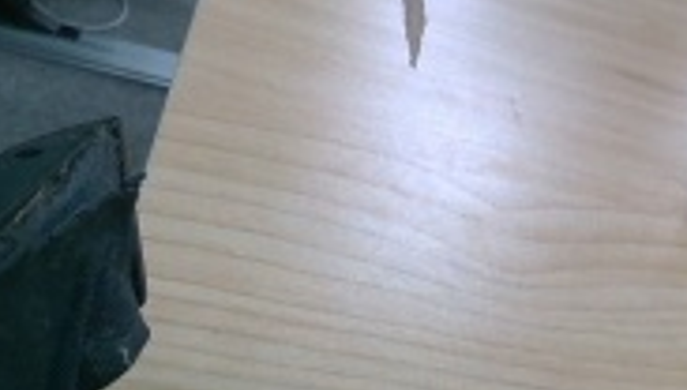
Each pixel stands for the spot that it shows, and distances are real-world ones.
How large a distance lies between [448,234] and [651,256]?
2.53 inches

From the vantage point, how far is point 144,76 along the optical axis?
1.353 metres

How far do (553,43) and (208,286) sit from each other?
202 mm

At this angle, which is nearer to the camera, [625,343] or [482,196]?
[625,343]

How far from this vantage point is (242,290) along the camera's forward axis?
0.173 metres

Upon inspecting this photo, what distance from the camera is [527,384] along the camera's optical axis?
175 mm

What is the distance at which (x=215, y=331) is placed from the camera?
163 millimetres

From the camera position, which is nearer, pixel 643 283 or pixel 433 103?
pixel 643 283

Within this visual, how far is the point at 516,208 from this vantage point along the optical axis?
0.224 meters

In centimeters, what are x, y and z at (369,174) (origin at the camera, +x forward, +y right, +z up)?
(21.6, 0.8, 0.6)

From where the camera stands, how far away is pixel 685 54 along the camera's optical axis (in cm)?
35.7

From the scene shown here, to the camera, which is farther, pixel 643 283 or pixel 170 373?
pixel 643 283

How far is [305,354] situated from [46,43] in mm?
1295

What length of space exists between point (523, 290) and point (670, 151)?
11.4cm

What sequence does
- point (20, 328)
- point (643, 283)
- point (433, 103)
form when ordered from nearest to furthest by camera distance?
point (20, 328), point (643, 283), point (433, 103)

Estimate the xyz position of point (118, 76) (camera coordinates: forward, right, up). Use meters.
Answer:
(1.346, -0.355, 0.192)

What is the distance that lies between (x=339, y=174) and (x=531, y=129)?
0.260 feet

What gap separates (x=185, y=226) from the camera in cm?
18.3

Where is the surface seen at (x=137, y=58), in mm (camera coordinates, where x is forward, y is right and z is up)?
(1374, -334, 227)

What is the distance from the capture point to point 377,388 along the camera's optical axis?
6.41 inches

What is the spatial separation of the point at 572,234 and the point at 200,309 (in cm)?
10.7

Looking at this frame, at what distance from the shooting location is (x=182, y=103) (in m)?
0.217

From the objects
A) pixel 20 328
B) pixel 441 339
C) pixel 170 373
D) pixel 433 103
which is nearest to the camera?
pixel 20 328
